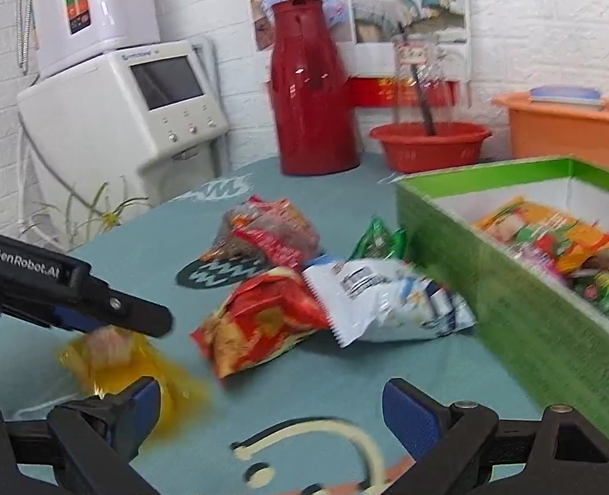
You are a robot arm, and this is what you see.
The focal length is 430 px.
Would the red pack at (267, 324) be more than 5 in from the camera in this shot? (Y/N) Y.
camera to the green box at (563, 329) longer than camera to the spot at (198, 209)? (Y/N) N.
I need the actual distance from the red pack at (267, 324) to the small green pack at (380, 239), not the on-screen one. 12.6 cm.
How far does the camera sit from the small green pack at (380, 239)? 33.2 cm.
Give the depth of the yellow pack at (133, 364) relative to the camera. 21.9 cm.
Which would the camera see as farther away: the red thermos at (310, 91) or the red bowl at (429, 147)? The red thermos.
